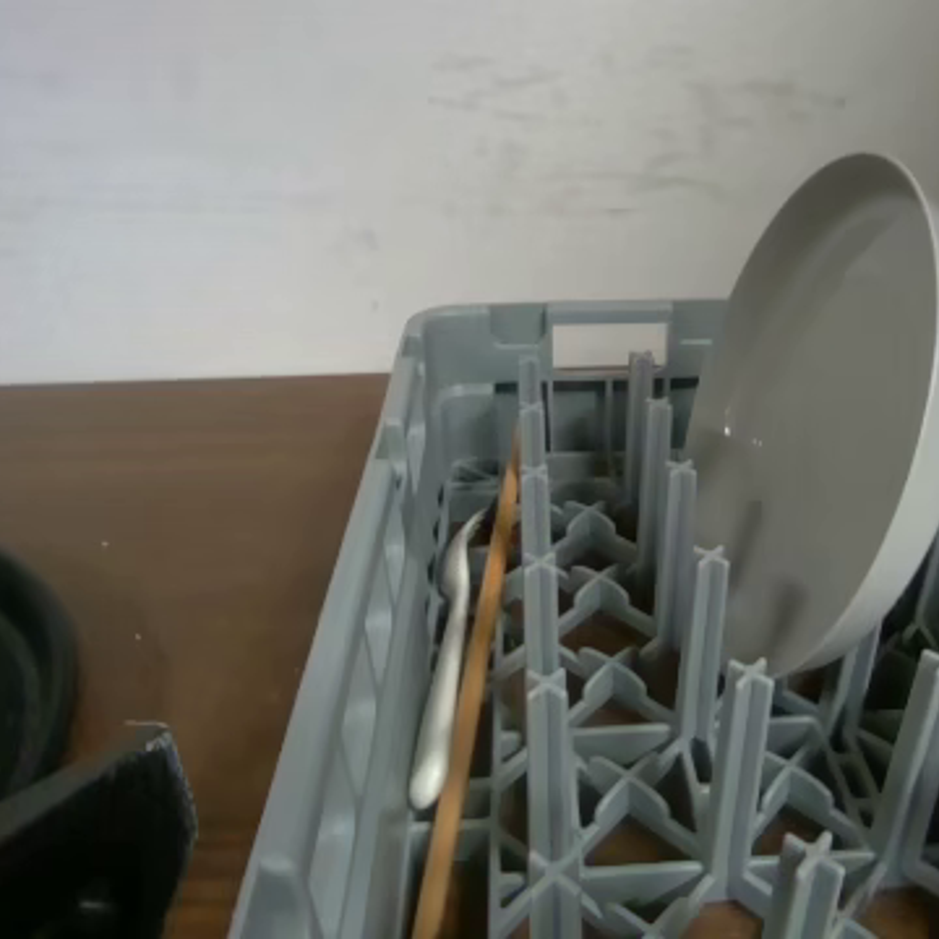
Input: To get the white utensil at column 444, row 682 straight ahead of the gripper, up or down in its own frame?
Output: You'd move down.
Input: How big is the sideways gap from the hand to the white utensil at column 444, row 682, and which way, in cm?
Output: 5.1 centimetres left, approximately.
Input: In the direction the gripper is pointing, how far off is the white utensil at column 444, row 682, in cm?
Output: About 16.6 centimetres, forward only.
